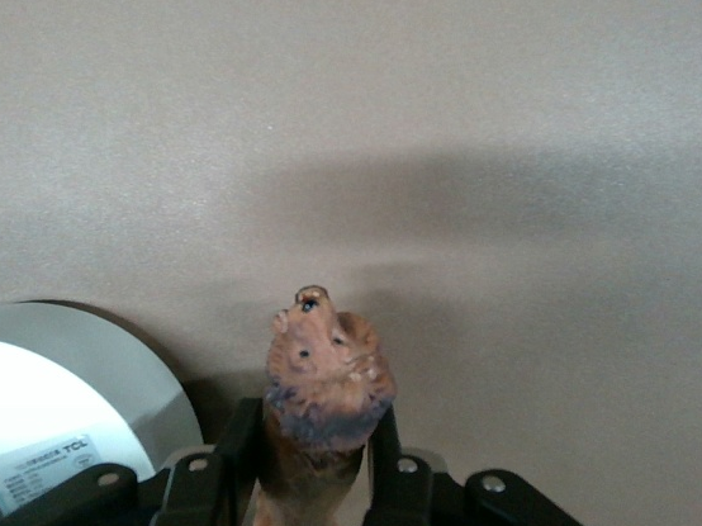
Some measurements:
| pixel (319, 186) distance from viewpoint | 17 cm. |
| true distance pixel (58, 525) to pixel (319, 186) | 12 cm. |
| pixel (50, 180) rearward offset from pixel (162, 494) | 5 cm. |
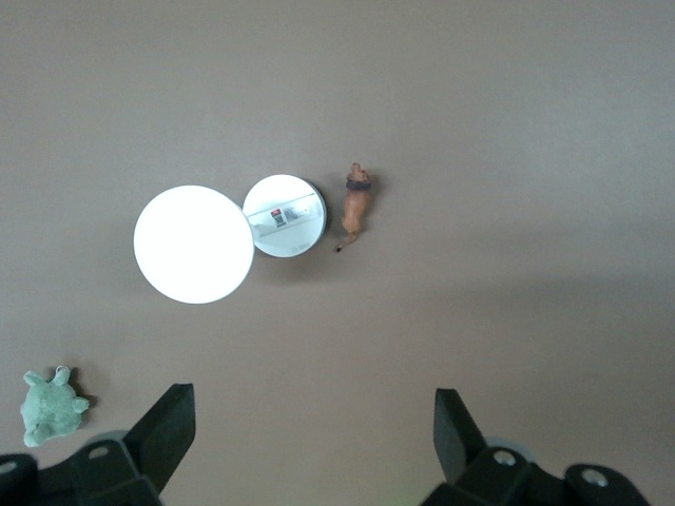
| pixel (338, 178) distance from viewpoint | 60 cm. |
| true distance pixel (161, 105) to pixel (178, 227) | 30 cm. |
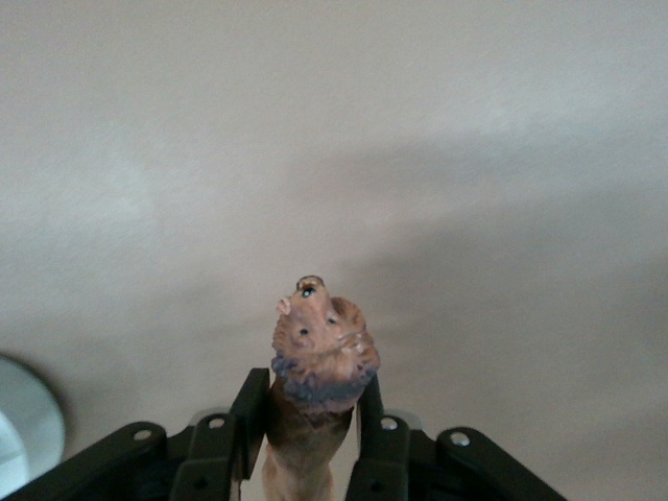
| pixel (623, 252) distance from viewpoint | 28 cm. |
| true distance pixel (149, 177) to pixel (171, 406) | 15 cm. |
